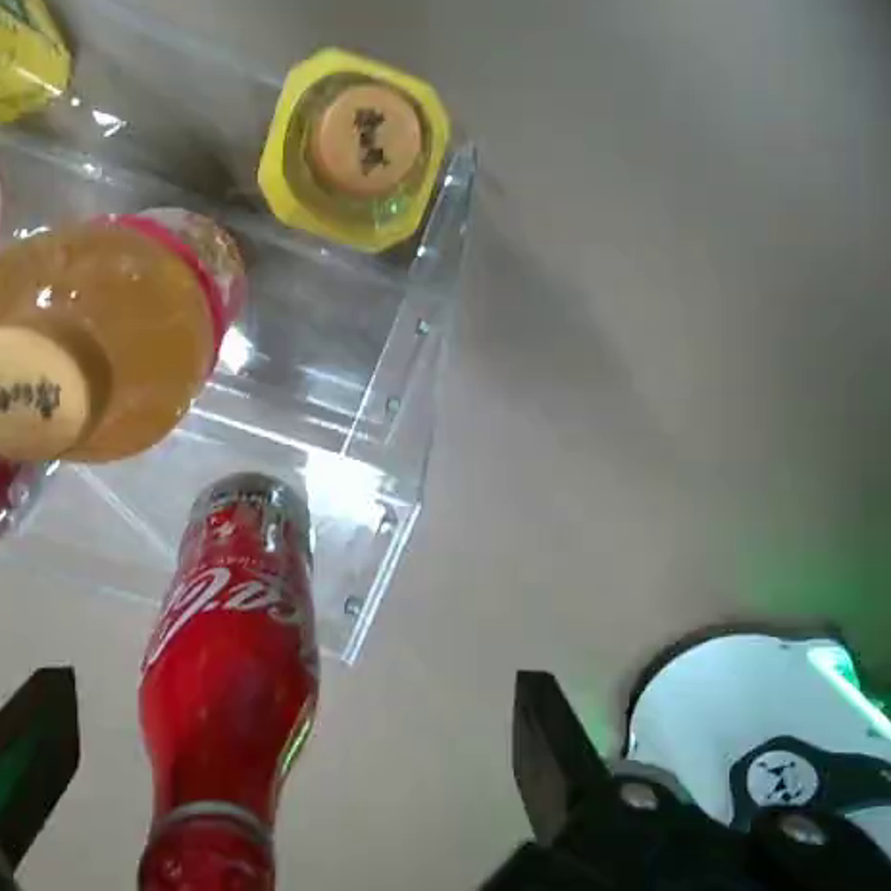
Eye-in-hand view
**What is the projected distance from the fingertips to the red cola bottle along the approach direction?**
Roughly 0.03 metres

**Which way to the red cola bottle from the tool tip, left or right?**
Left

